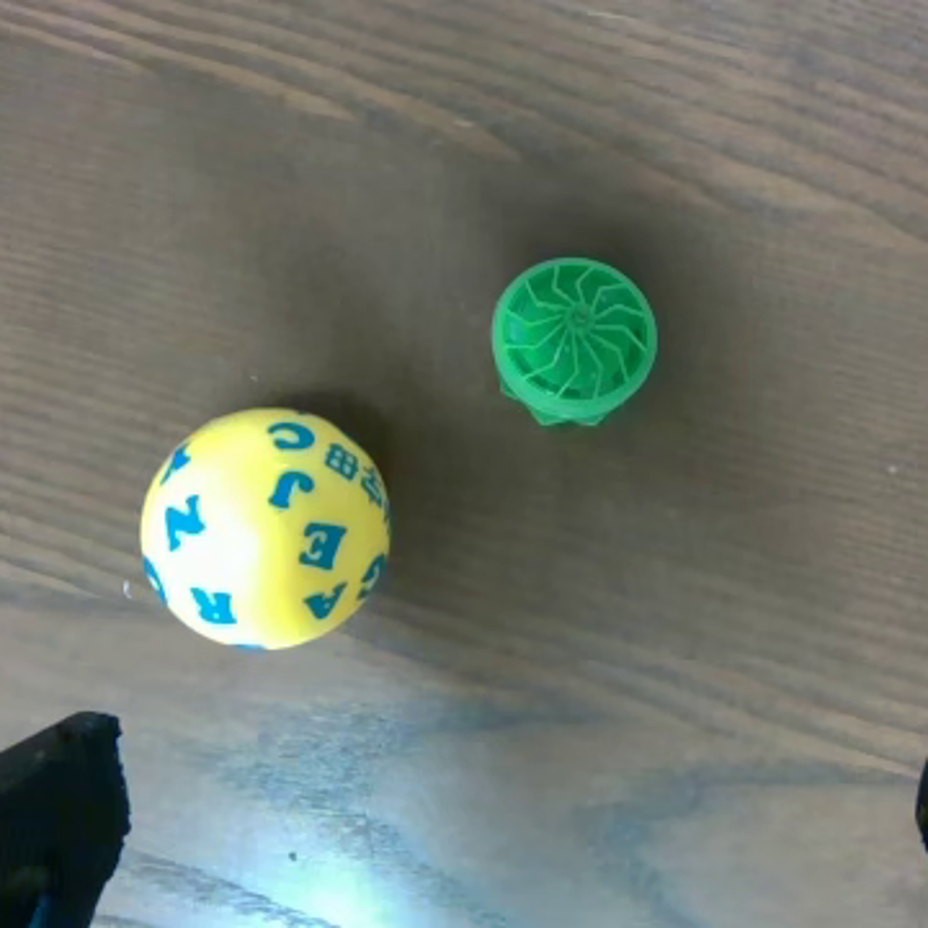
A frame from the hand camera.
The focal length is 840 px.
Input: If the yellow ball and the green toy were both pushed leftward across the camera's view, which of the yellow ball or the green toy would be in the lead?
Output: the yellow ball
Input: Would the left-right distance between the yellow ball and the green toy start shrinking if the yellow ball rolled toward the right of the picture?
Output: yes
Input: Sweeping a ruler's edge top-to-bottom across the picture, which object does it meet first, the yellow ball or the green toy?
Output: the green toy
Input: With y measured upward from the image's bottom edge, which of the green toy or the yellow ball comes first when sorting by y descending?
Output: the green toy
